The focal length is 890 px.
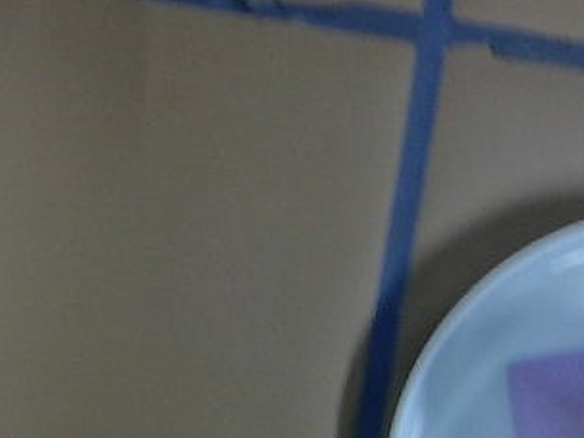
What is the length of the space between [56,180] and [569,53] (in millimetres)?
184

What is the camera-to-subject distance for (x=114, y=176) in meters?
0.305

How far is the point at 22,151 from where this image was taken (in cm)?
29.9

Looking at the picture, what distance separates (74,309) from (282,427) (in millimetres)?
87

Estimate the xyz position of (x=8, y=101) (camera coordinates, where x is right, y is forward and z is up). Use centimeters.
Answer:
(-9.5, 29.7, 4.0)

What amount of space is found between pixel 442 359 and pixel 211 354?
3.26 inches

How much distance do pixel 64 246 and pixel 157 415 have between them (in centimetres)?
7.0

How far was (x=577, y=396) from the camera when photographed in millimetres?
296

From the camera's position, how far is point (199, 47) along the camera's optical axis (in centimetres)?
30.4

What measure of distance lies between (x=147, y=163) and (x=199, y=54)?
0.041 metres

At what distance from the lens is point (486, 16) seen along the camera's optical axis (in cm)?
31.9

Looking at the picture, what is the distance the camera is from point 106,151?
0.304 metres

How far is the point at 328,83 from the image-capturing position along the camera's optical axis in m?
0.313

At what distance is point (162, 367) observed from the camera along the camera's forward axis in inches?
12.43

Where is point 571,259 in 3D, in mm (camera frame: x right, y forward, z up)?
(99, 325, -15)

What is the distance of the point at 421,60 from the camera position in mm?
318

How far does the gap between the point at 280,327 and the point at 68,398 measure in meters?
0.080

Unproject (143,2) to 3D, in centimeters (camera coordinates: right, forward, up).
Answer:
(-5.0, 30.0, 7.2)
